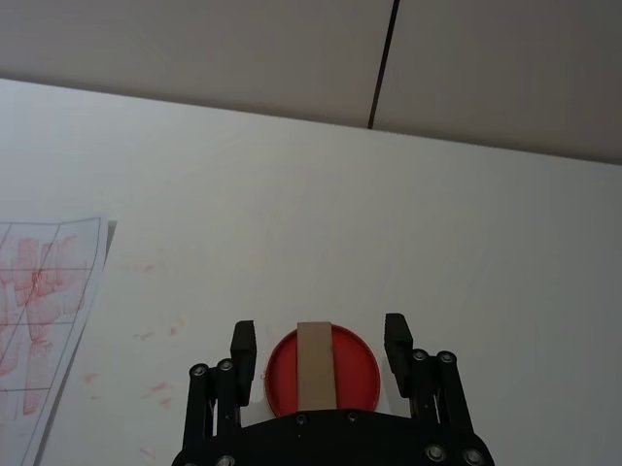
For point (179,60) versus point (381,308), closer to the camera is point (381,308).
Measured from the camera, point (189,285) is 25 centimetres away.
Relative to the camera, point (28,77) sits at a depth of 37 centimetres.
